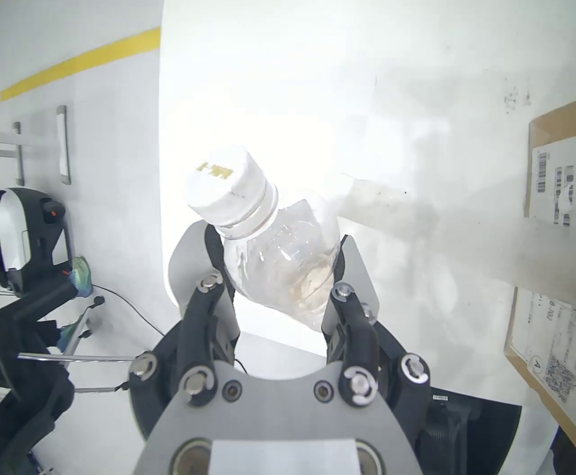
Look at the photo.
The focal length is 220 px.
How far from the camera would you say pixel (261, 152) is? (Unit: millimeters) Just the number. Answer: 254
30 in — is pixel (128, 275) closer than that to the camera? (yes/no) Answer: no
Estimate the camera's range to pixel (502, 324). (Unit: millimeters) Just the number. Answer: 207
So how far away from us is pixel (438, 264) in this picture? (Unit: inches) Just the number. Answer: 8.6
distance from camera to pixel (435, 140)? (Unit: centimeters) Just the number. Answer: 19.8
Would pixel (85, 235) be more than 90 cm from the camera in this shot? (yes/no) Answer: yes
